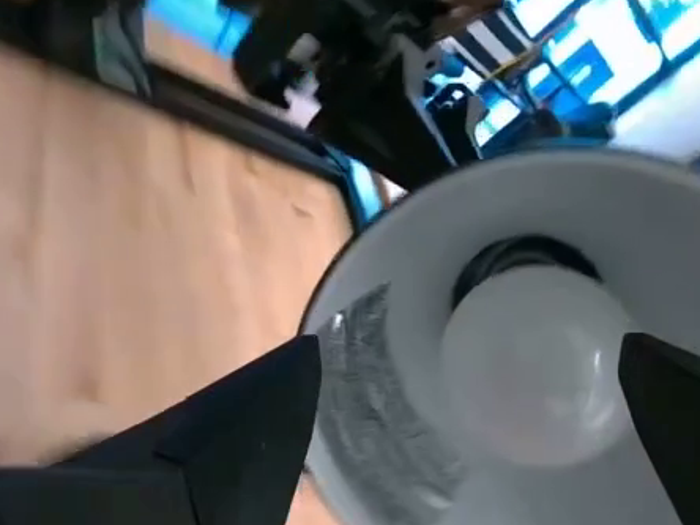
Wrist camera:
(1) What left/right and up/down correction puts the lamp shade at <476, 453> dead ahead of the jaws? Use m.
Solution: Right 0.007m; down 0.065m.
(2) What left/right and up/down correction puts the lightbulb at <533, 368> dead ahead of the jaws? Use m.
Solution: Right 0.026m; down 0.036m.
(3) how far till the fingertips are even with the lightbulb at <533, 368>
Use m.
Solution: Approximately 0.053m.
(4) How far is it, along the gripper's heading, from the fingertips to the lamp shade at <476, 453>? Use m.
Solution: Approximately 0.046m.
